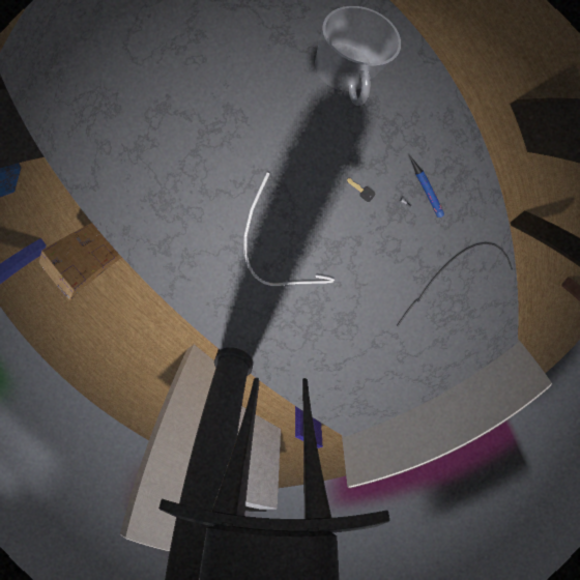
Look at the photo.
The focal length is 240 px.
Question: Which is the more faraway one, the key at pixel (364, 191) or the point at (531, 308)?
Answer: The point at (531, 308).

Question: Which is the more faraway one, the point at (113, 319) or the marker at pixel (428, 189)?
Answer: The point at (113, 319).

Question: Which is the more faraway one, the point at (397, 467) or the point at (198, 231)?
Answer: The point at (397, 467).

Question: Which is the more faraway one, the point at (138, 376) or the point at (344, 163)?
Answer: The point at (138, 376).

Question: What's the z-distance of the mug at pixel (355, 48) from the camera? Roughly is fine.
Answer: About 217 millimeters.

